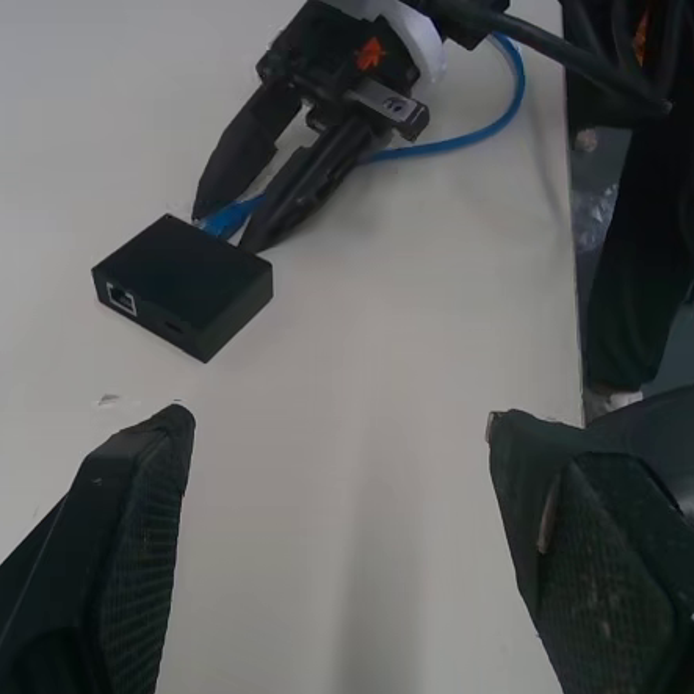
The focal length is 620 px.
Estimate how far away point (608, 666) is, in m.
0.064
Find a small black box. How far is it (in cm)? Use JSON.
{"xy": [177, 281], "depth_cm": 22.8}
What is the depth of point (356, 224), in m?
0.277
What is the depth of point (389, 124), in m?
0.255
